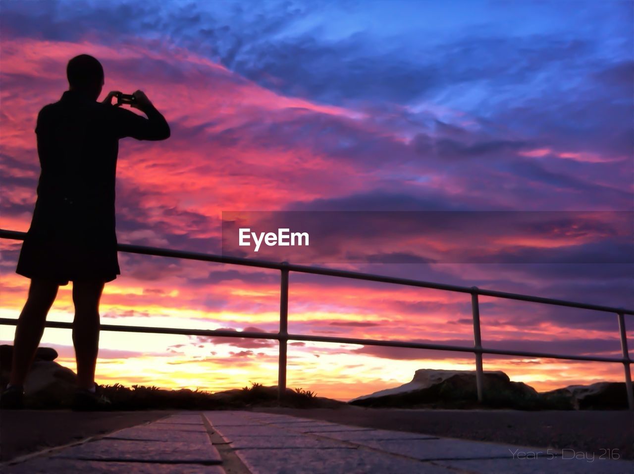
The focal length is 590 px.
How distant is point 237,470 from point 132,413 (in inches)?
96.0

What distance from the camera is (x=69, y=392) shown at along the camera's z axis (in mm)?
3971

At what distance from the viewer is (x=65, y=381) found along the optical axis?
5.15m

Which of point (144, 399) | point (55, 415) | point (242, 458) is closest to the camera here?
point (242, 458)

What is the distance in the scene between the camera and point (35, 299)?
320 centimetres

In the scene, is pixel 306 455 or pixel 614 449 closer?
pixel 306 455

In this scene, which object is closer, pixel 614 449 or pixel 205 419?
pixel 614 449

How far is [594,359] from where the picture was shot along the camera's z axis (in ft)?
20.3

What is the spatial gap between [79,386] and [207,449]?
1.96 metres

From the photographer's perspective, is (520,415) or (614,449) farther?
(520,415)

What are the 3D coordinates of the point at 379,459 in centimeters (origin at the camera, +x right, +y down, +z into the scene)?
(16, 56, 147)

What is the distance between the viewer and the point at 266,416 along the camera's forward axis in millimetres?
3430

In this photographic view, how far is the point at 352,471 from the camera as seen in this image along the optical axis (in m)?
1.29

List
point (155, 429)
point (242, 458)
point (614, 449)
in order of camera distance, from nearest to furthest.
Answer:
point (242, 458), point (614, 449), point (155, 429)

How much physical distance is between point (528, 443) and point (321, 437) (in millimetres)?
726

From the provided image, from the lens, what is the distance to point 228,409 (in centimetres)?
426

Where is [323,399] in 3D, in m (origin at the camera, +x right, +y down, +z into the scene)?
(0.05, 1.29, 4.66)

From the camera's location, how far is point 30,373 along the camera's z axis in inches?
201

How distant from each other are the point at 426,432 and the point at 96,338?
6.23 ft

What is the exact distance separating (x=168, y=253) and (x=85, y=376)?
123 cm

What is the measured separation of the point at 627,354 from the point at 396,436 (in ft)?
18.8

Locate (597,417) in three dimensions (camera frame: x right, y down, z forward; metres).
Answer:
(1.85, 1.19, 3.86)

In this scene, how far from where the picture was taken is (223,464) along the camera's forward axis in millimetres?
1418
